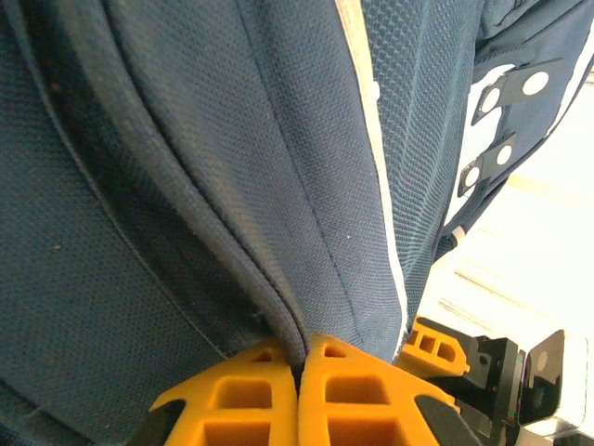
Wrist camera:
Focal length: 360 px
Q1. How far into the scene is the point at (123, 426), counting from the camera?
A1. 90 mm

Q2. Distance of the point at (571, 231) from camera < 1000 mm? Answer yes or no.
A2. yes

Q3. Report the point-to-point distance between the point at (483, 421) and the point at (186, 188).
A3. 220 mm

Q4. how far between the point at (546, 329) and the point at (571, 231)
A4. 189 mm

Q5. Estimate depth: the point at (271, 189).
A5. 78 mm

